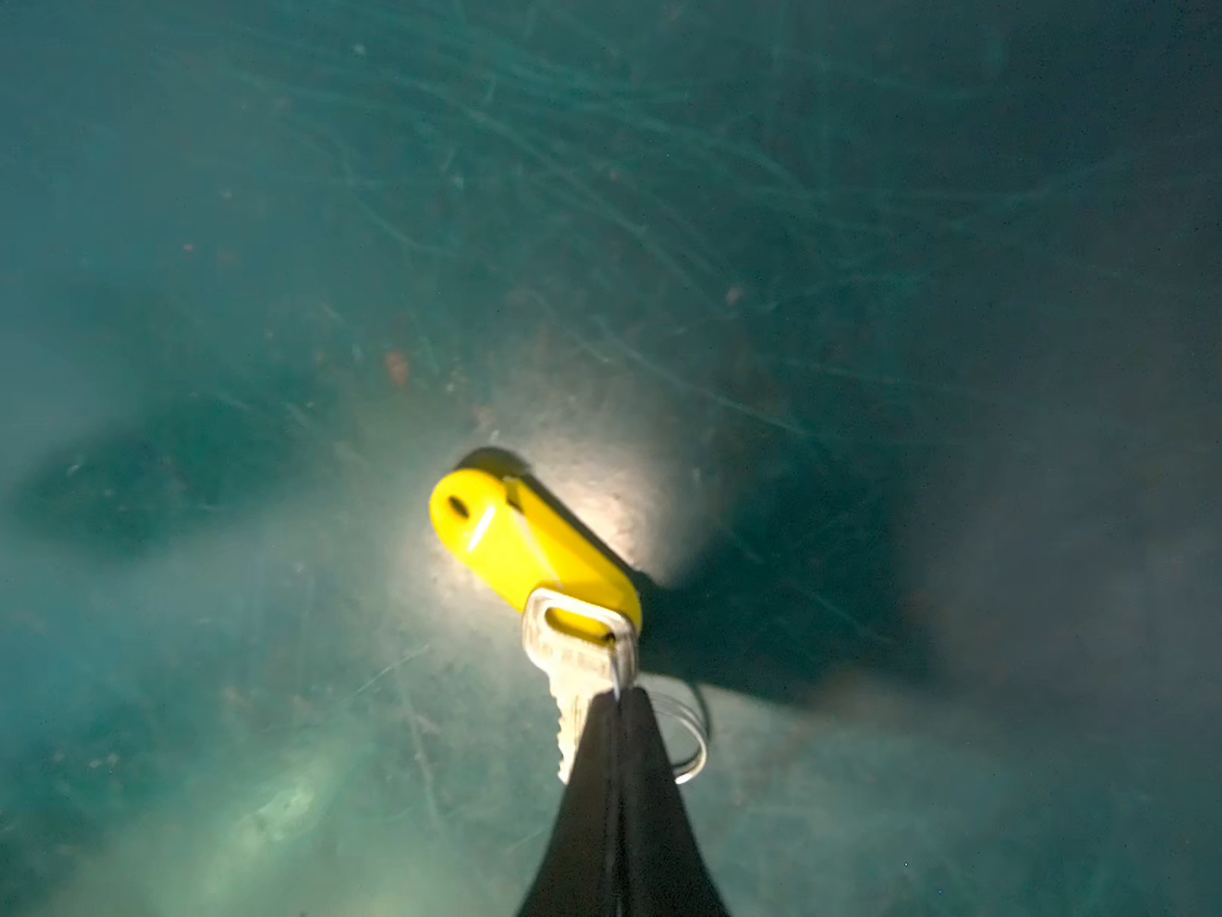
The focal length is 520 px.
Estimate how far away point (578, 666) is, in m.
0.10
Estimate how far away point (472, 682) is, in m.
0.12
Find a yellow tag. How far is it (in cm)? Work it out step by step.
Pixel: (499, 526)
Opposite edges: (503, 597), (569, 523)
Apparent span = √((569 - 503)² + (597 - 523)²) = 99 px
Physical span ≈ 2.0 cm
Distance from the camera = focal length · physical span / apparent span = 520 · 2.0 / 99 = 10.5 cm
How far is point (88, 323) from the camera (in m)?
0.12
